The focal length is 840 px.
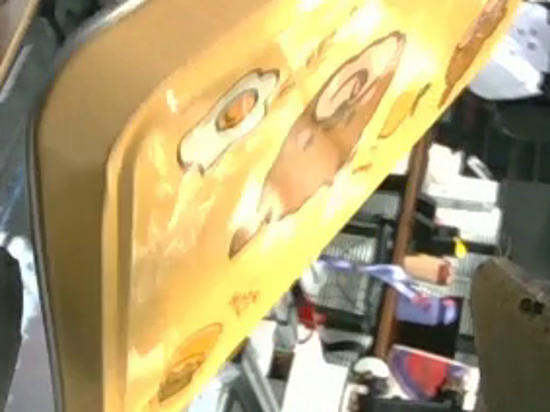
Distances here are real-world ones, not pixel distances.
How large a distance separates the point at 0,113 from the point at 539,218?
12.787 feet

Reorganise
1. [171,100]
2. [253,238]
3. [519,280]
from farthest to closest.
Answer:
1. [253,238]
2. [519,280]
3. [171,100]

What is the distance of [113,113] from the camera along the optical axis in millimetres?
94

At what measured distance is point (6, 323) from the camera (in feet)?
0.46

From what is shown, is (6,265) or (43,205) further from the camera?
(6,265)

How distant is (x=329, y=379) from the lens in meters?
1.13

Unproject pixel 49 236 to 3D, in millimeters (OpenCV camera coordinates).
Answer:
(-29, 4, 110)

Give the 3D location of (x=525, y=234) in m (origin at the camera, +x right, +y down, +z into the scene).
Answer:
(1.187, 0.129, 4.023)

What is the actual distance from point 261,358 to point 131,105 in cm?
88.3

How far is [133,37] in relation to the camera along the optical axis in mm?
97

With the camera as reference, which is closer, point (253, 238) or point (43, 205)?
point (43, 205)

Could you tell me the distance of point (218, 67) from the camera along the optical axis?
4.12 inches

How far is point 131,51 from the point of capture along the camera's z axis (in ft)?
0.32

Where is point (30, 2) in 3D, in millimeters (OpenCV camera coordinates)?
(-103, -85, 345)

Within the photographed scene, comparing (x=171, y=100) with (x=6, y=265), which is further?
(x=6, y=265)

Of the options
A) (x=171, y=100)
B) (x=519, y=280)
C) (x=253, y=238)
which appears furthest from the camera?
(x=253, y=238)

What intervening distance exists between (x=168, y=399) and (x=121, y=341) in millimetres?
49

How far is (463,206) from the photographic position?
3211mm

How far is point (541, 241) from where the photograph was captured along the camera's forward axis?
3989mm

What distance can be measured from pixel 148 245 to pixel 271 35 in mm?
34

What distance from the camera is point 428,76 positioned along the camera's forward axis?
209 millimetres

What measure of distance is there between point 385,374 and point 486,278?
41.39 inches
